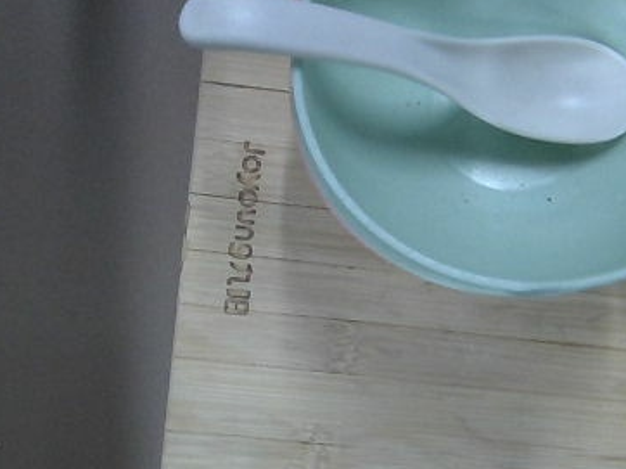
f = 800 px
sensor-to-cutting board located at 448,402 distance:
0.334 metres
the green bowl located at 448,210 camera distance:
0.264 metres
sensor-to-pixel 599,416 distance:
0.339 metres
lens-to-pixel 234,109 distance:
0.320 metres
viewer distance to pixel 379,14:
0.262 metres
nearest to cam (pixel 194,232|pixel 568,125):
pixel 568,125
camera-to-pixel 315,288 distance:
0.327 metres
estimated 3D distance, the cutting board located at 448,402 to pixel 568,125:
0.131 metres
